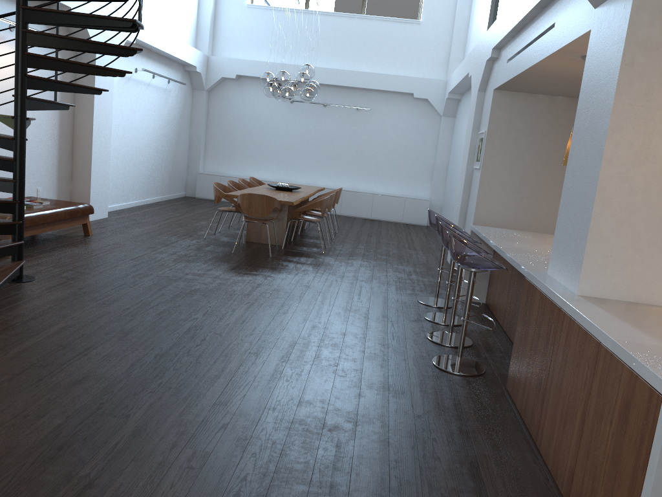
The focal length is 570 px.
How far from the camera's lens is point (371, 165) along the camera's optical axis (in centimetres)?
1380

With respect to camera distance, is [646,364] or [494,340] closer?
[646,364]

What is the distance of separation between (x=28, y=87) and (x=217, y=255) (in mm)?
3057

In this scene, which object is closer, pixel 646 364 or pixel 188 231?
pixel 646 364

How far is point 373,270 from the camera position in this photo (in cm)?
761

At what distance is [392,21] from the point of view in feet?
43.4

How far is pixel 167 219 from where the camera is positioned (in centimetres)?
1005

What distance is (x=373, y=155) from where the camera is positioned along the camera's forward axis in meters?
13.8

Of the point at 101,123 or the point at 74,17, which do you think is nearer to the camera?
the point at 74,17

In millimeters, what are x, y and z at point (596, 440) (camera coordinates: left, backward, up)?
(-1134, -2449, -819)

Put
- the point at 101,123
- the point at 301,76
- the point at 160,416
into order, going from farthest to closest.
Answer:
1. the point at 101,123
2. the point at 301,76
3. the point at 160,416

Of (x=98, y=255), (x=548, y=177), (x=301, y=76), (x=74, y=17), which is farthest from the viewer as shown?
(x=301, y=76)

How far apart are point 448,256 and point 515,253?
4.40m

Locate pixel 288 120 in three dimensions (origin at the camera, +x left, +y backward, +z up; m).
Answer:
(1.02, -13.82, 3.08)

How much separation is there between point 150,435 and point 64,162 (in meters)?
6.83

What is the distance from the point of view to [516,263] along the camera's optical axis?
13.7 ft

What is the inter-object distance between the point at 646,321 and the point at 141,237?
6.80m

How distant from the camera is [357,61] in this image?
13.5 meters

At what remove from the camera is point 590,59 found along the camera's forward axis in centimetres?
351

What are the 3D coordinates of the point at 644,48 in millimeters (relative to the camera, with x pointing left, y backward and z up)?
(-1645, -3005, 1045)

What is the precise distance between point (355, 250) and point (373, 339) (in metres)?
4.28

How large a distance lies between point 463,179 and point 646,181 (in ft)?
17.3

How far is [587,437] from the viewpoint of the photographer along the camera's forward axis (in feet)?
8.35
